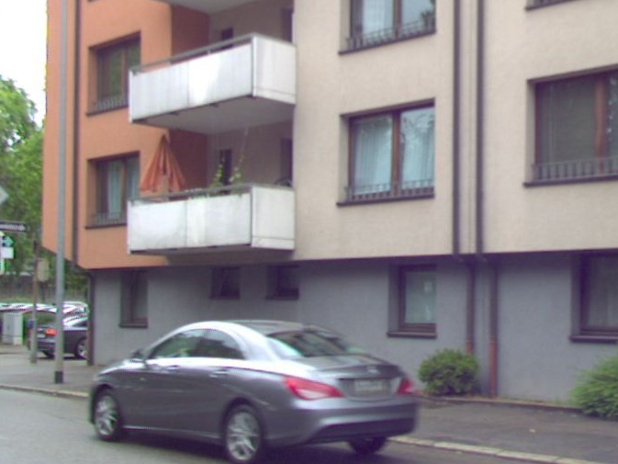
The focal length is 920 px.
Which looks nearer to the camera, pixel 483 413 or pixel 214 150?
pixel 483 413

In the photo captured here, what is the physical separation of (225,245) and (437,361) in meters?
5.20

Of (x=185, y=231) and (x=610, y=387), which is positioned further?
(x=185, y=231)

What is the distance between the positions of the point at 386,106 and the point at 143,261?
805 cm

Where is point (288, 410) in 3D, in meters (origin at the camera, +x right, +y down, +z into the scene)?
(-0.16, 1.59, 8.51)

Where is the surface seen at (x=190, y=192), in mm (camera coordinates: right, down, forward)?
(-2600, -855, 21813)

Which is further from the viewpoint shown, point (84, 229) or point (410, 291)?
point (84, 229)

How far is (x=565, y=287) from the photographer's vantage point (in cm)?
1383

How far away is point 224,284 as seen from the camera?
68.6 ft

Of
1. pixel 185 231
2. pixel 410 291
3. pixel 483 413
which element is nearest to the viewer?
pixel 483 413

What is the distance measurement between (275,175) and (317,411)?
1240cm

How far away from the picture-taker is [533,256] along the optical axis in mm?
14344

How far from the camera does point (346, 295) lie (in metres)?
17.5

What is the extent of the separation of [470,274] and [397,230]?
5.37ft

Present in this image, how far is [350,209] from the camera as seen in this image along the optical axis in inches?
669

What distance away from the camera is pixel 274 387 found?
865cm

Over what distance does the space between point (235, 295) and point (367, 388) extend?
1242 cm

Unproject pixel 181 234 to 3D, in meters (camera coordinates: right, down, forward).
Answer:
(-2.48, 0.06, 19.23)

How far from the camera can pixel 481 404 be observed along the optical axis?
1368cm

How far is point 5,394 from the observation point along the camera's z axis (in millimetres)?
19144

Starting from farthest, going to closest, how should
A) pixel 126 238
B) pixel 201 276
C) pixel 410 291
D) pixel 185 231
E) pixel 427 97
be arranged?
pixel 126 238 > pixel 201 276 > pixel 185 231 > pixel 410 291 > pixel 427 97

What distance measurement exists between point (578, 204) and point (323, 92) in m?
6.16

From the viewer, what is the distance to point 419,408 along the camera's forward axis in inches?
341
